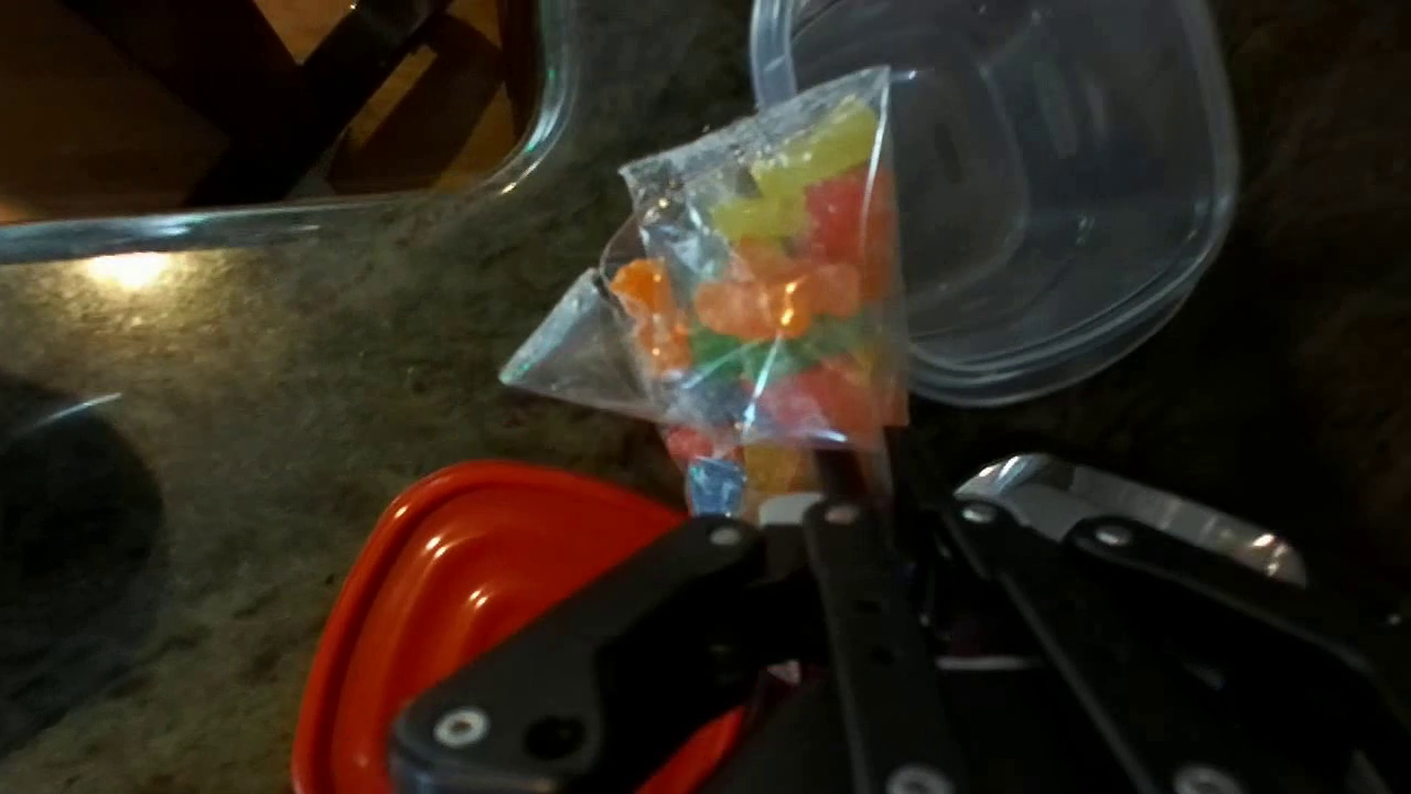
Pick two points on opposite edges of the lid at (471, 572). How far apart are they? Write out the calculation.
True size ≈ 13.0 cm
Opposite edges: (295, 735), (576, 475)
Apparent size = √((576 - 295)² + (735 - 475)²) = 383 px
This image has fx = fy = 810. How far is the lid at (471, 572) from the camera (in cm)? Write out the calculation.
Distance = focal length · true size / apparent size = 810 · 13.0 / 383 = 27.5 cm
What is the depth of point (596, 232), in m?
0.310
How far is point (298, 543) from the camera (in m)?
0.289
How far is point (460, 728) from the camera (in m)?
0.084
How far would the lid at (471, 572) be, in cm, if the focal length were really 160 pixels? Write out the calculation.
Distance = focal length · true size / apparent size = 160 · 13.0 / 383 = 5.4 cm
